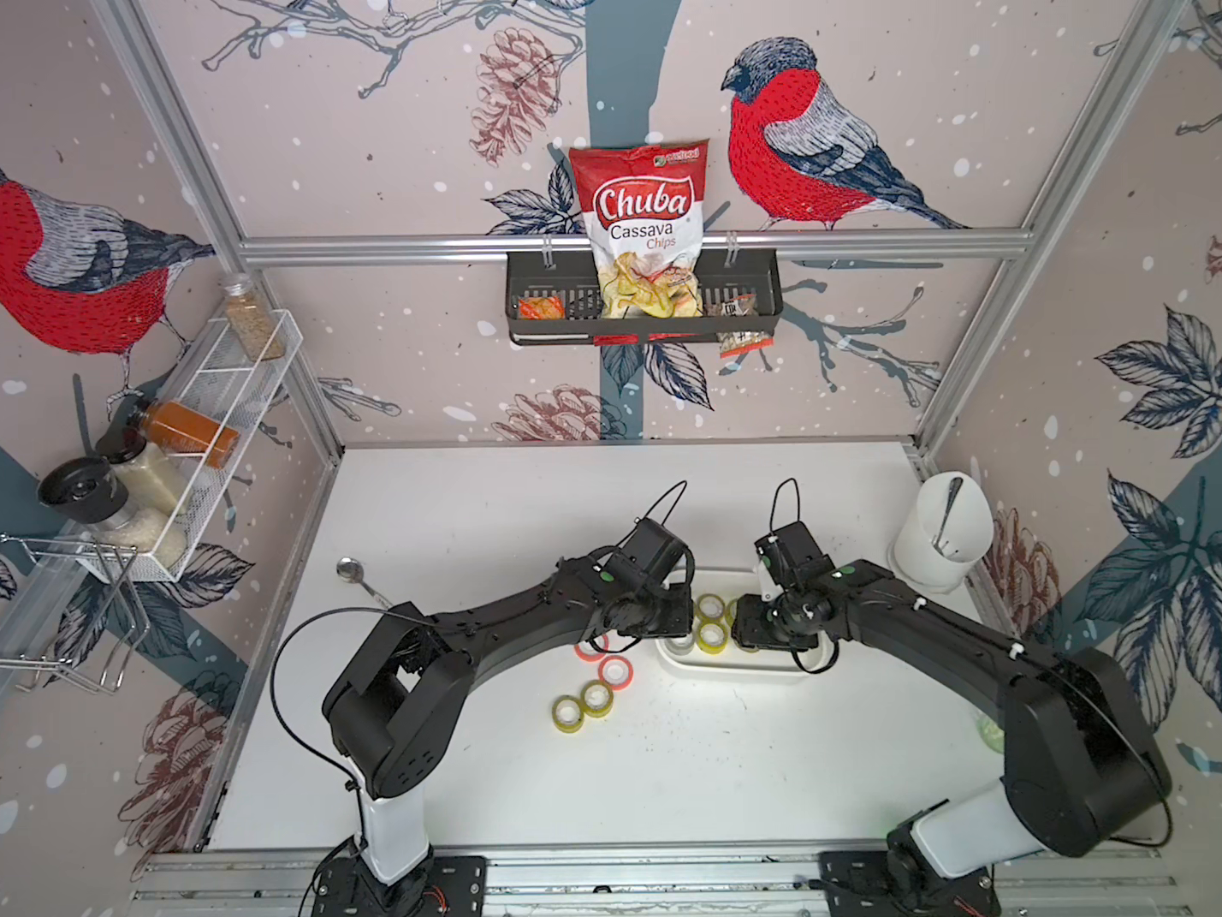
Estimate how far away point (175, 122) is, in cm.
79.4
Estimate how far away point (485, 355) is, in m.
1.12
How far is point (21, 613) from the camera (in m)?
0.58
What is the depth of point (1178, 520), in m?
0.73
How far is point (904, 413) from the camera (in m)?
1.24
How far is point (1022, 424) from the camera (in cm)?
99.2
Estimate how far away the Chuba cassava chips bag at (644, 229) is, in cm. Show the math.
True span: about 15.9 cm
Edges: (586, 229), (702, 229)
Apparent span = 702 - 586 = 116 px
Focal length: about 620 px
Depth = focal length * true span / apparent span = 620 * 15.9 / 116 = 85.0 cm
